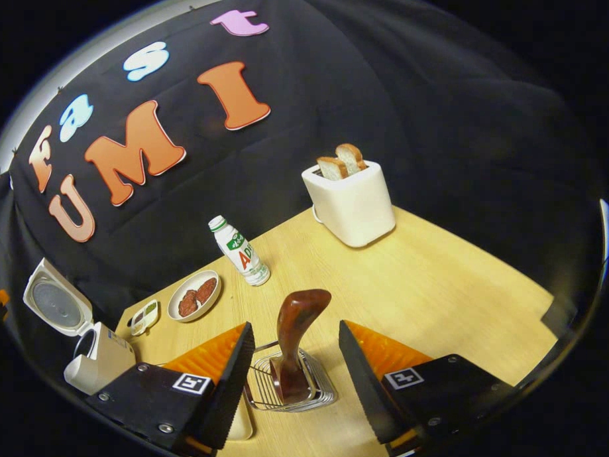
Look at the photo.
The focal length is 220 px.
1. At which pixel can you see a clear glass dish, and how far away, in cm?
Not found.
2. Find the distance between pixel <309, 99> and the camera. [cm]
61
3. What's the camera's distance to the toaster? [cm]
36
